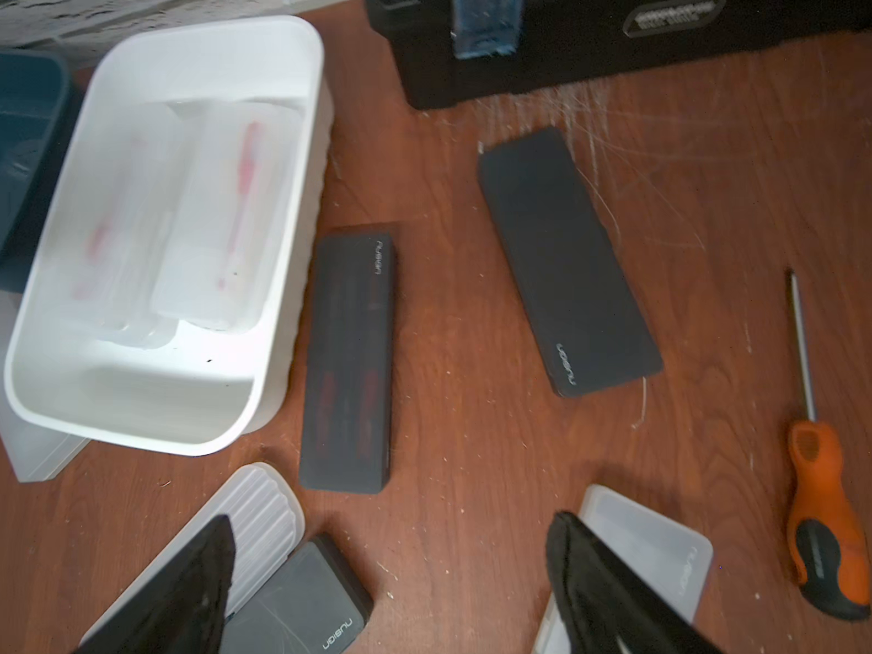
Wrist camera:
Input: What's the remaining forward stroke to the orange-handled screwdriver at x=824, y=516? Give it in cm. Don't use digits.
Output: Nine centimetres
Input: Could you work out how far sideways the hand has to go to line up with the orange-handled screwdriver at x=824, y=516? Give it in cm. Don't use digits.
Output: Twenty-five centimetres to the right
